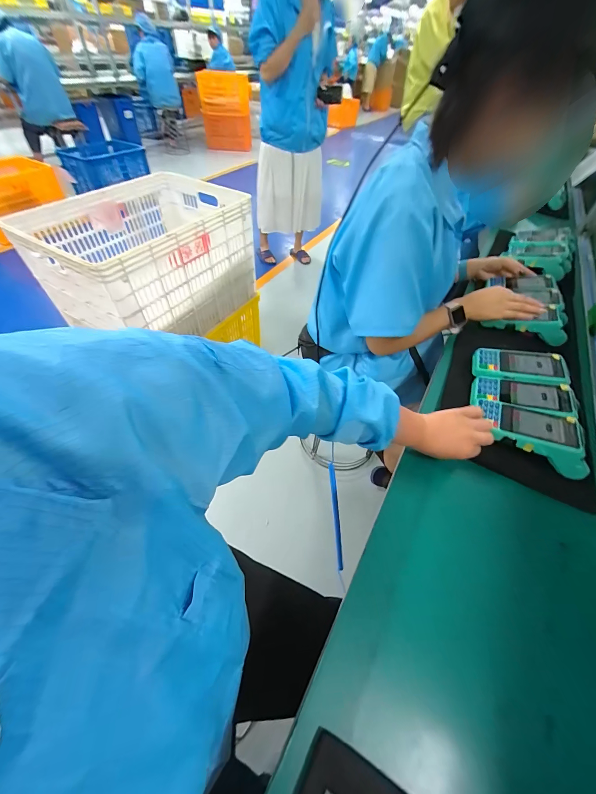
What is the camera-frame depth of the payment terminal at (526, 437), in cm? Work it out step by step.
Opposite edges: (471, 403), (589, 466)
Actual span across the line of sight ≈ 21.7 cm
Apparent span = √((589 − 471)² + (466 − 403)²) = 134 px
Focal length ≈ 290 px
Distance from the camera = focal length × actual span ÷ apparent span = 290 × 21.7 ÷ 134 = 47.0 cm
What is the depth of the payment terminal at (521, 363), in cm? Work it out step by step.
Opposite edges: (471, 363), (568, 370)
Actual span across the line of sight ≈ 19.0 cm
Apparent span = √((568 − 471)² + (370 − 363)²) = 97 px
Distance from the camera = focal length × actual span ÷ apparent span = 290 × 19.0 ÷ 97 = 56.8 cm
